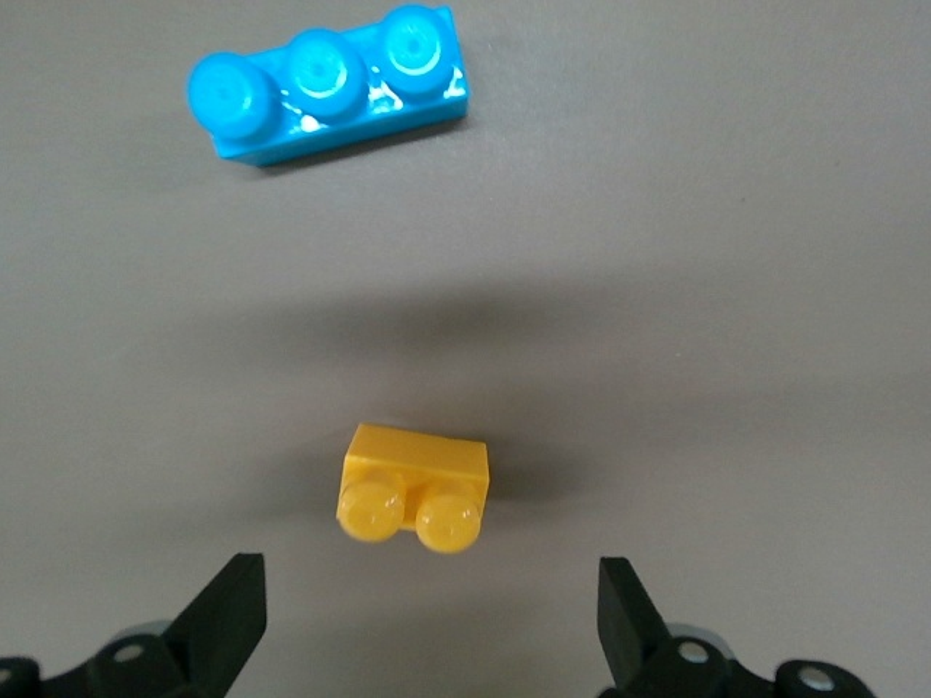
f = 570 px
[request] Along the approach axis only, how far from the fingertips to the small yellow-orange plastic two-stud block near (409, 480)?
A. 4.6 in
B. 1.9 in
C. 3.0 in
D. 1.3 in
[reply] C.
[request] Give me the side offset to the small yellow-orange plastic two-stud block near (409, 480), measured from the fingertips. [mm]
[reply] left by 16 mm
